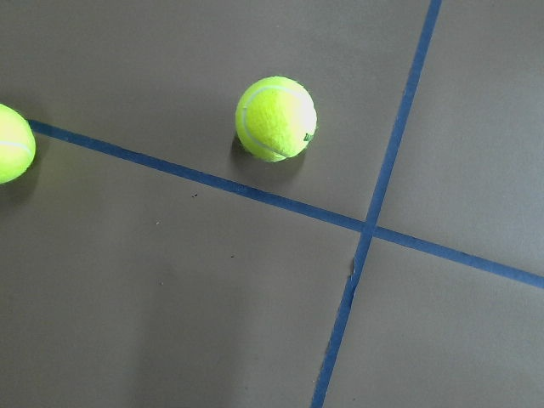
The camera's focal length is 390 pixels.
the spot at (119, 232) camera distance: 14.1 inches
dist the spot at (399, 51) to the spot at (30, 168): 14.2 inches
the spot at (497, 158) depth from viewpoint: 14.1 inches
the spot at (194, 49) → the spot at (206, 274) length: 8.2 inches
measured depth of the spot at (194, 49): 14.5 inches
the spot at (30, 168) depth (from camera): 14.3 inches
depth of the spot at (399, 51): 14.5 inches
